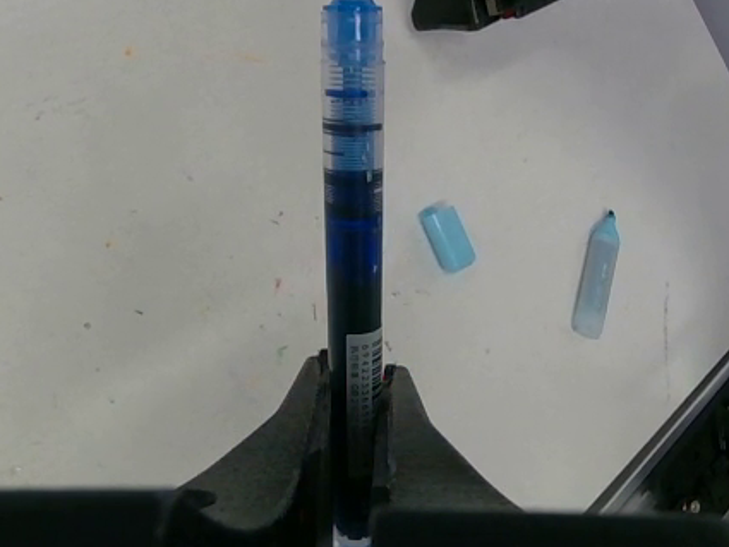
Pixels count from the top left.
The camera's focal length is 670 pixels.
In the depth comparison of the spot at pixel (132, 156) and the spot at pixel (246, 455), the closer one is the spot at pixel (246, 455).
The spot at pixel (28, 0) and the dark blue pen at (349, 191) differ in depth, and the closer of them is the dark blue pen at (349, 191).
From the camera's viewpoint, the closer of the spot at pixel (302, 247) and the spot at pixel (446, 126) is the spot at pixel (302, 247).
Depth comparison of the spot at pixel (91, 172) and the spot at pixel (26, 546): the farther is the spot at pixel (91, 172).
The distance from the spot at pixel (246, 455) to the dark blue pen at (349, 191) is 4.4 centimeters.
